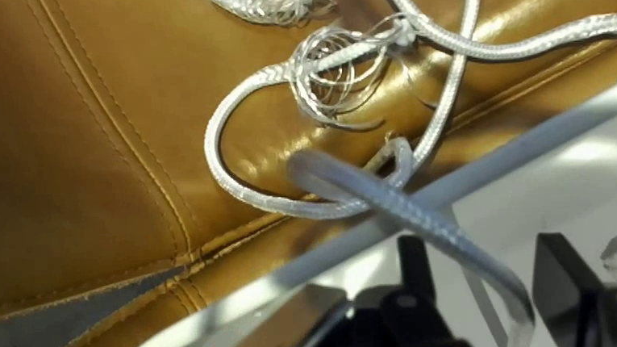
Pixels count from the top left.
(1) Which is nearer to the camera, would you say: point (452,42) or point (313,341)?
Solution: point (313,341)
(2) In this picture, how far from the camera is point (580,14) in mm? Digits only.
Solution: 267
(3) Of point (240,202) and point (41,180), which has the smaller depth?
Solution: point (41,180)
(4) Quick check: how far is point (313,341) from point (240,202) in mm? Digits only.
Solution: 193
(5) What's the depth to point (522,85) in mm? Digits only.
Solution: 271
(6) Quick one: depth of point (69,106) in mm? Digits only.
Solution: 295
